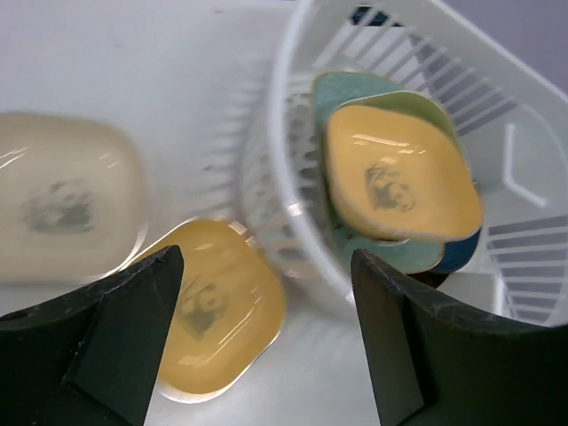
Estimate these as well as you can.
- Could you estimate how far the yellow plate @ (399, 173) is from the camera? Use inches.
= 12.5
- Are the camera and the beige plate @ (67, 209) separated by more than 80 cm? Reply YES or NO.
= NO
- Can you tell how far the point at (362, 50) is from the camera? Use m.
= 0.404
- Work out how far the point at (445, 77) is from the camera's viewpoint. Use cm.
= 41.1
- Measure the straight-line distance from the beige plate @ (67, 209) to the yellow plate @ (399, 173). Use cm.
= 30.6
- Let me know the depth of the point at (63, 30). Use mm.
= 348
